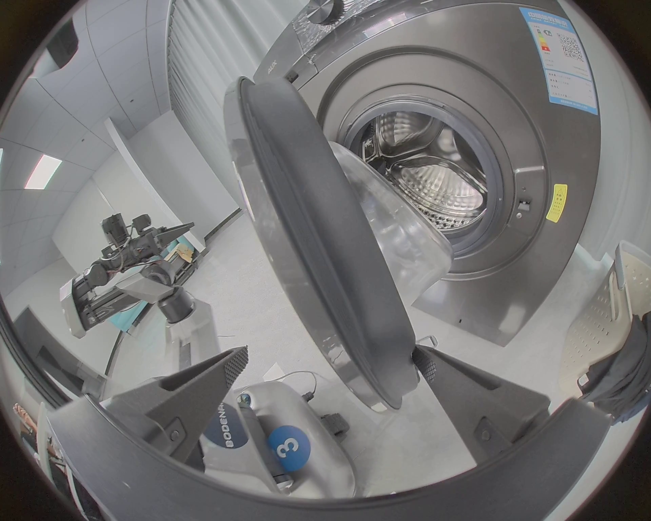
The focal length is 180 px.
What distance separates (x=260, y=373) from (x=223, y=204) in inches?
124.41

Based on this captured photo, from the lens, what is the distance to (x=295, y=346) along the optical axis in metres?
0.702

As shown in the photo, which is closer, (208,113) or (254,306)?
(254,306)

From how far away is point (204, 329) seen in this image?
0.347 metres

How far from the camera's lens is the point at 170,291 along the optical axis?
1.019 ft

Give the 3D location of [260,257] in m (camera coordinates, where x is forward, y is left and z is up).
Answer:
(1.437, 0.546, 0.018)

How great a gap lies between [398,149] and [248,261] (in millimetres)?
1409

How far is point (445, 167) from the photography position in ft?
1.432

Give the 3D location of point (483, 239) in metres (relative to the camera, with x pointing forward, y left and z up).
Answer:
(0.222, -0.251, 0.032)

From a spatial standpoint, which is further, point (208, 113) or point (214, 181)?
point (214, 181)

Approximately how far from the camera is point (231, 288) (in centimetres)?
130.9

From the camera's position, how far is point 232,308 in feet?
3.640

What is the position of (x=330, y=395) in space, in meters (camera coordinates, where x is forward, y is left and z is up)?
(0.498, -0.017, -0.450)

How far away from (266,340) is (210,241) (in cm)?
274.7

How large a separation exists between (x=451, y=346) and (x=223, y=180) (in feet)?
11.669

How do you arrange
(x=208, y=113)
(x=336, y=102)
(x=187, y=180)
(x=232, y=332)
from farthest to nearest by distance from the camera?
(x=187, y=180), (x=208, y=113), (x=232, y=332), (x=336, y=102)

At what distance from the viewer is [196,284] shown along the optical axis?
1.748 metres

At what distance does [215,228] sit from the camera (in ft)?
9.594

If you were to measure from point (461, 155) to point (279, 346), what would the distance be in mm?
970

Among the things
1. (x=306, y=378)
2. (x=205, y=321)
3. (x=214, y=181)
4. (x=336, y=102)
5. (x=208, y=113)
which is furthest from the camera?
(x=214, y=181)

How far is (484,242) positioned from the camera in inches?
8.69

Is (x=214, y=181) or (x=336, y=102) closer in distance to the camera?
(x=336, y=102)

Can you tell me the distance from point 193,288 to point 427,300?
2.226m
